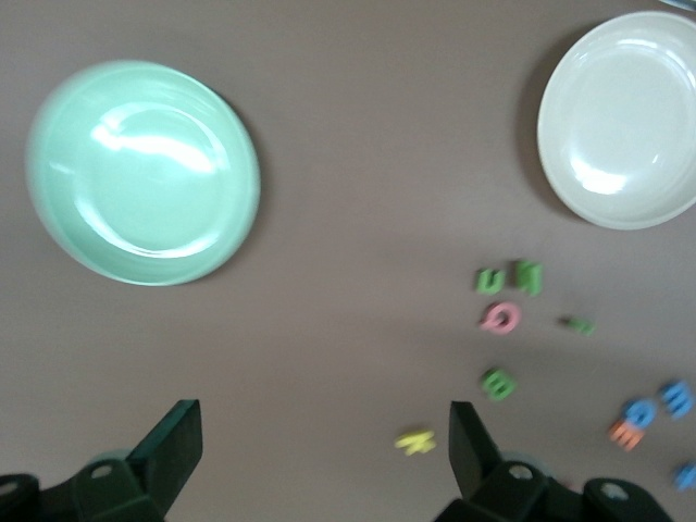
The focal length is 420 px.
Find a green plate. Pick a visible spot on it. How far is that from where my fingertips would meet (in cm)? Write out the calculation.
Where the fingertips would meet: at (324, 425), depth ~ 16.4 cm
Green plate: at (144, 165), depth ~ 39.7 cm
Ahead = object depth - fingertip depth = 39.7 - 16.4 = 23.3 cm
Right of the fingertips ~ -18.6 cm
Down from the fingertips ~ -15.7 cm
Straight-line distance = sqrt(ahead**2 + right**2 + down**2) = sqrt(23.3**2 + (-18.6)**2 + (-15.7)**2) = 33.7 cm
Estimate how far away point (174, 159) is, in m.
0.397
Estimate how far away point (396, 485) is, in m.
0.480
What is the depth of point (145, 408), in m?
0.446
